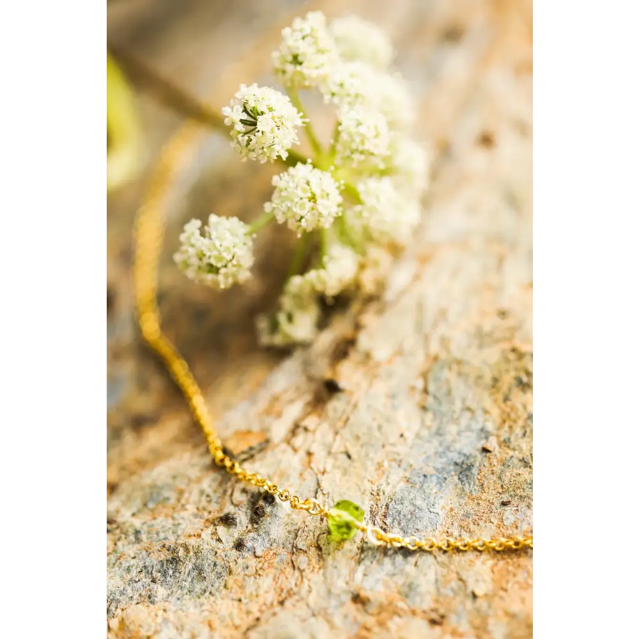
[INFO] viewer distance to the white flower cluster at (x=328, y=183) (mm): 100
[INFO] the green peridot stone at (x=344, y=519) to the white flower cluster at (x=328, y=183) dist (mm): 37
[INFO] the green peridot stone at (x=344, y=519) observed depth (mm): 93
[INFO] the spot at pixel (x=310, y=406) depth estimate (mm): 108
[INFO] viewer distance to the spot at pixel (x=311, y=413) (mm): 106
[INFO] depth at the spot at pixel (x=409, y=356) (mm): 109
